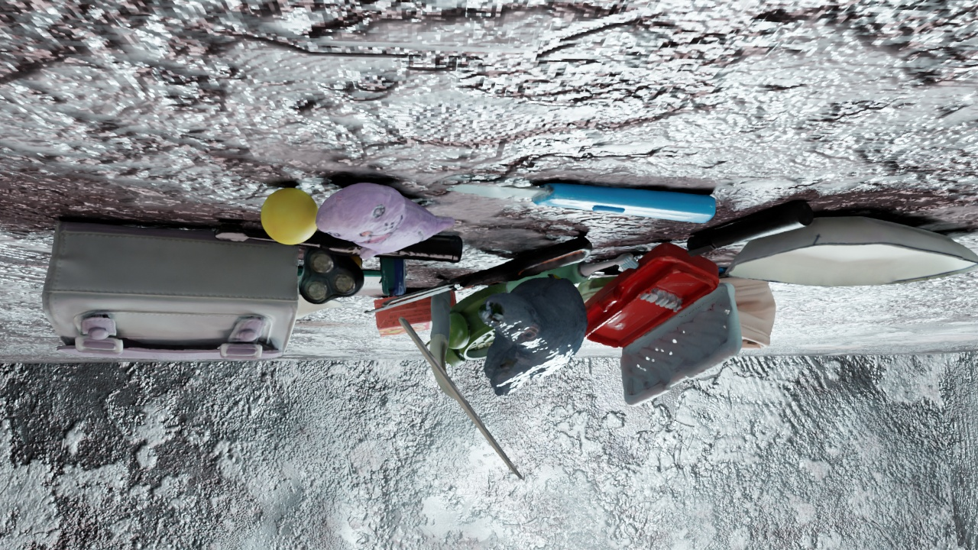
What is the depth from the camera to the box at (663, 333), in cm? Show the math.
Edges: (588, 339), (713, 262)
Actual size across the view ~ 15.8 cm
Size in the image = sqrt((713 - 588)**2 + (339 - 262)**2) = 147 px
Focal length ~ 700 px
Depth = focal length * actual size / size in the image = 700 * 15.8 / 147 = 75.2 cm
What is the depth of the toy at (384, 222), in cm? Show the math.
Edges: (315, 221), (454, 222)
Actual size across the view ~ 10.1 cm
Size in the image = sqrt((454 - 315)**2 + (222 - 221)**2) = 139 px
Depth = focal length * actual size / size in the image = 700 * 10.1 / 139 = 50.9 cm
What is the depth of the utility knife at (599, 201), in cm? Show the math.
Edges: (451, 186), (714, 210)
Actual size across the view ~ 19.2 cm
Size in the image = sqrt((714 - 451)**2 + (210 - 186)**2) = 264 px
Depth = focal length * actual size / size in the image = 700 * 19.2 / 264 = 50.9 cm
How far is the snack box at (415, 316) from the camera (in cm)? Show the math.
Edges: (375, 313), (453, 305)
Actual size across the view ~ 11.4 cm
Size in the image = sqrt((453 - 375)**2 + (313 - 305)**2) = 78 px
Depth = focal length * actual size / size in the image = 700 * 11.4 / 78 = 102.3 cm
